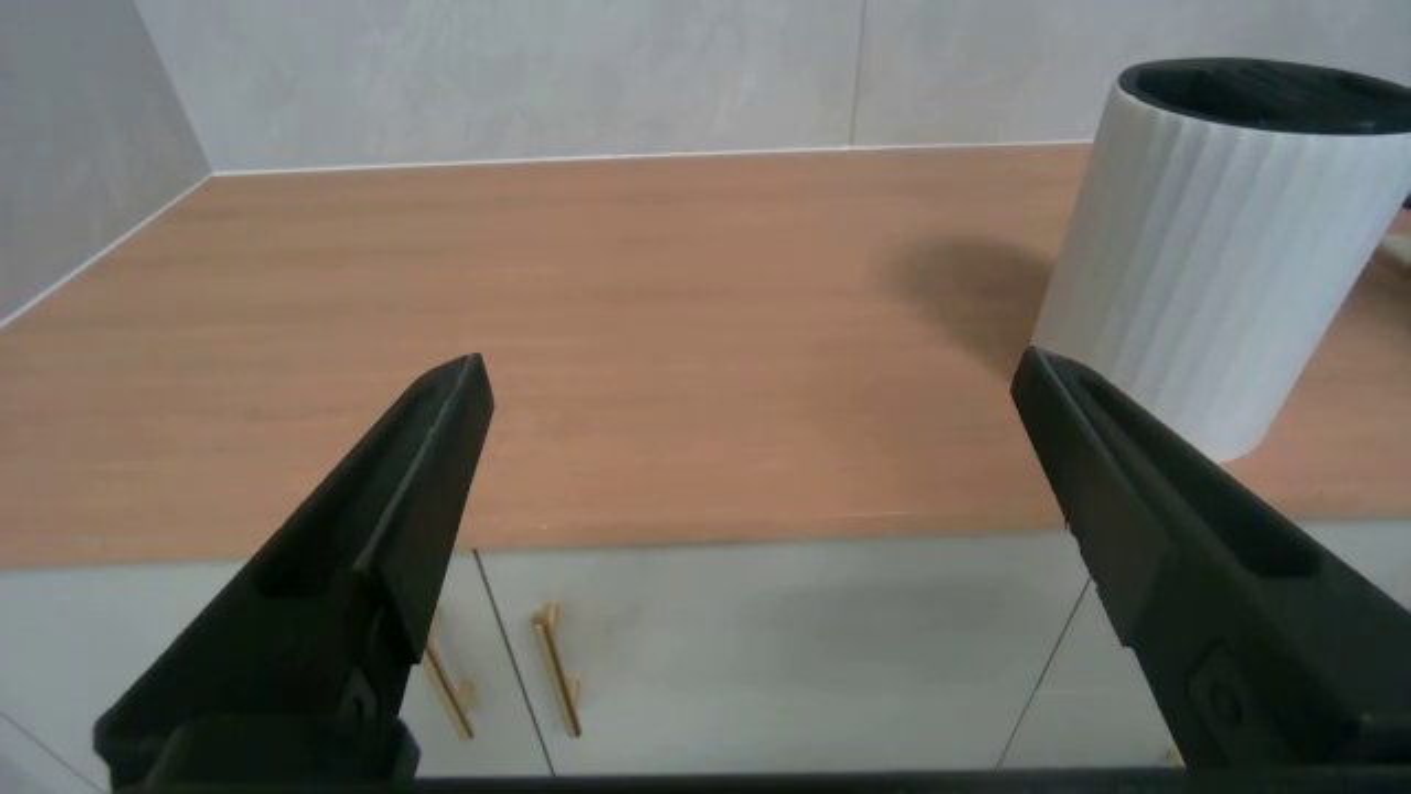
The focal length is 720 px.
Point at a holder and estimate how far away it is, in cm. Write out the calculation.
Position in the image: (1213, 243)
Opposite edges: (1095, 144), (1346, 295)
Size in the image = √((1346 − 1095)² + (295 − 144)²) = 293 px
Real size ≈ 15.0 cm
Distance = focal length × real size / size in the image = 720 × 15.0 / 293 = 36.9 cm
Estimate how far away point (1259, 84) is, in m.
0.393
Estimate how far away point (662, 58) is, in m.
0.817
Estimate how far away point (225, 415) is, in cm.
48.8
